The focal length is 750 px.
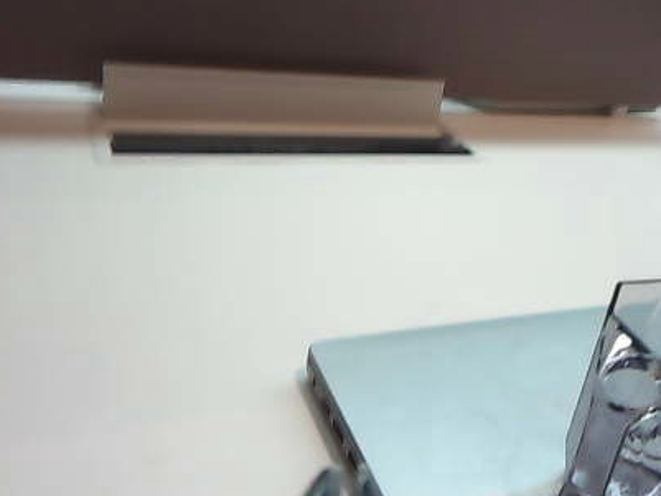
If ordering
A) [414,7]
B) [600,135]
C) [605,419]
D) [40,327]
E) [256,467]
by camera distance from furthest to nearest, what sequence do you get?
[600,135]
[414,7]
[40,327]
[256,467]
[605,419]

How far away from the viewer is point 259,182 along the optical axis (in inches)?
27.26

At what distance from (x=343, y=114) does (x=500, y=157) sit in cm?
18.7

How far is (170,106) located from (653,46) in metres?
0.660

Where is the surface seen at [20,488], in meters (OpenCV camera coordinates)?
(-0.138, 0.107, 0.365)

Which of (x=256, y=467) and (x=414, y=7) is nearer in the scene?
(x=256, y=467)

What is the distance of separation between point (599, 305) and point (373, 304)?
183 mm

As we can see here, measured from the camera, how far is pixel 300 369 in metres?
0.460

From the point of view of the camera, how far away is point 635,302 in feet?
1.111

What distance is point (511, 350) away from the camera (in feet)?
1.513

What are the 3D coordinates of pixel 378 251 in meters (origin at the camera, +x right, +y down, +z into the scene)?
(0.038, 0.003, 0.603)

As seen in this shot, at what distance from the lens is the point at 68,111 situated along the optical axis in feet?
2.568

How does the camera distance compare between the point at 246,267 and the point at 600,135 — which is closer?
the point at 246,267

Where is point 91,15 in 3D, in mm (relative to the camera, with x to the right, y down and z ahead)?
(-235, -231, 764)

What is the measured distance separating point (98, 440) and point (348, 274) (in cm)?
22.5

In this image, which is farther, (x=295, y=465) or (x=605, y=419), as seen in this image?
(x=295, y=465)

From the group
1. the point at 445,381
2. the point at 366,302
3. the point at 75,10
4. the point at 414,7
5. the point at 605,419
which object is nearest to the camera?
the point at 605,419

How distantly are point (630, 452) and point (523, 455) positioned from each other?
0.080 meters

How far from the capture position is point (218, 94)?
797 millimetres

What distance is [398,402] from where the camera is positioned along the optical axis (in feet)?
1.339

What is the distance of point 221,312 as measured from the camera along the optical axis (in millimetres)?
503

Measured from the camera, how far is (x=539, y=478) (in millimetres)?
370

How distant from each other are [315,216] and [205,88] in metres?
0.233
